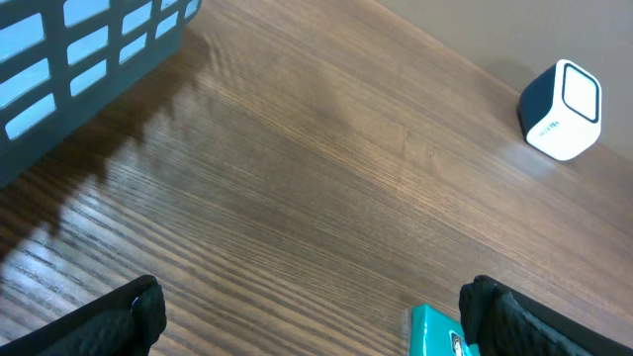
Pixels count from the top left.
How far is it from the fingertips to the green packet near 436,339?
A) 4 inches B) 6 inches
B) 6 inches

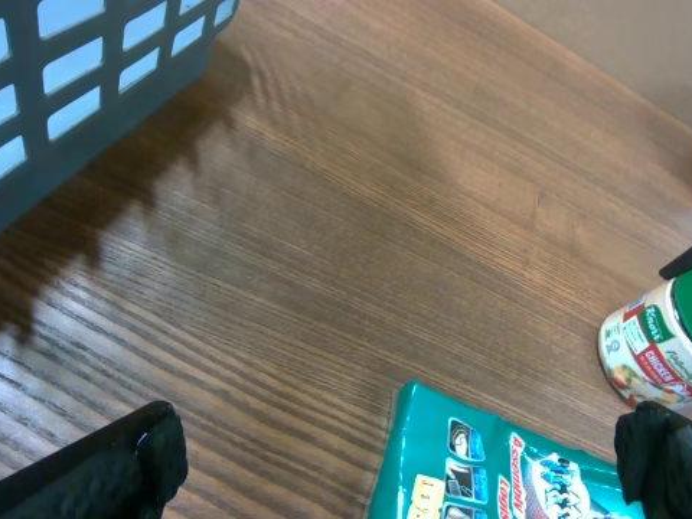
How far is it from the fingertips to the green packet near 472,467?
A) 13 inches B) 8 inches C) 5 inches
C) 5 inches

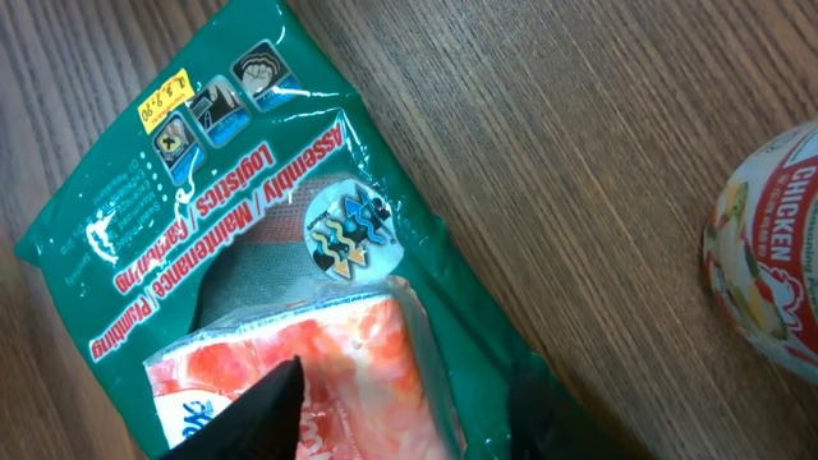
How far is it from the fingertips to the green packet near 243,159?
A) 3 inches B) 12 inches C) 6 inches
A) 3 inches

